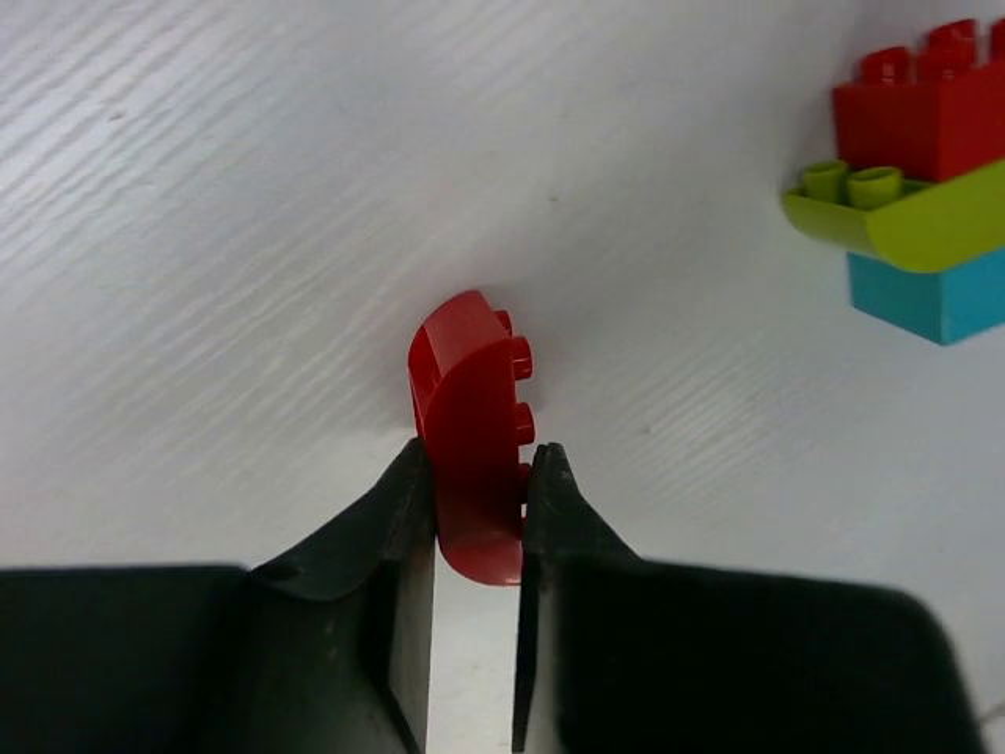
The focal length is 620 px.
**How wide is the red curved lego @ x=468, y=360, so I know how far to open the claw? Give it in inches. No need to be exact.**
Approximately 1 in.

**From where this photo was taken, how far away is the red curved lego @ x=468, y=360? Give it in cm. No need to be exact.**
Maybe 12 cm.

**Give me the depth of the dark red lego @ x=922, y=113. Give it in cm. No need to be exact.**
12 cm, roughly.

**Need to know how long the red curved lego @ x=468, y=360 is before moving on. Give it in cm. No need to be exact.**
It's about 6 cm long.

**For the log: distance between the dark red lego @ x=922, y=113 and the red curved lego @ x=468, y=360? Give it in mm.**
~100 mm

